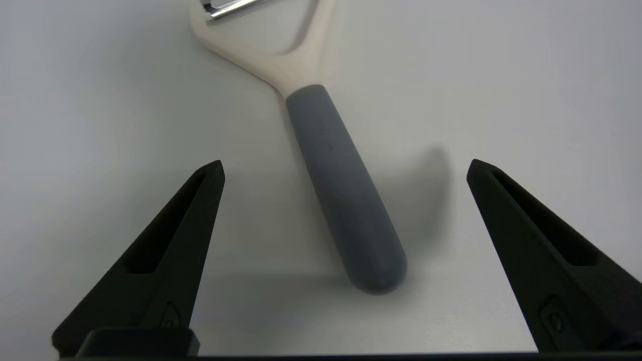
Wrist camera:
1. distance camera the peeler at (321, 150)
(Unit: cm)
The camera is 13.0 cm from the peeler at (321, 150).
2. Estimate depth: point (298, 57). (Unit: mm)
About 146 mm from the camera.
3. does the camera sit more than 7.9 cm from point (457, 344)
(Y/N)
Y
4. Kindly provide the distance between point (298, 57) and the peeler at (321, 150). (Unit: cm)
I get 4.8 cm.
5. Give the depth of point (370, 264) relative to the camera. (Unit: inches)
The camera is 4.9 in from point (370, 264).
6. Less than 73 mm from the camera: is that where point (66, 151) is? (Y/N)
N
